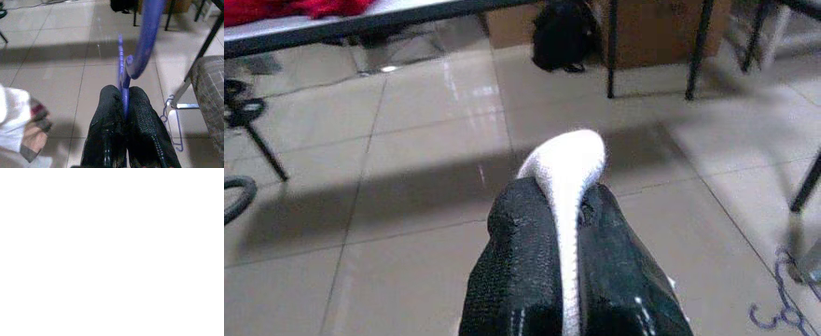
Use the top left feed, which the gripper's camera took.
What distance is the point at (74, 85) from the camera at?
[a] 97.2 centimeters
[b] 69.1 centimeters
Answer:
a
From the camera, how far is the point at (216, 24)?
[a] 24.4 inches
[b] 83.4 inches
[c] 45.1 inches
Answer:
a
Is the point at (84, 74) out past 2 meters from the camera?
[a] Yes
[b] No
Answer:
b
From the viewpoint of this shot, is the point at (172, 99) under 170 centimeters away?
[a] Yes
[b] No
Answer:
a
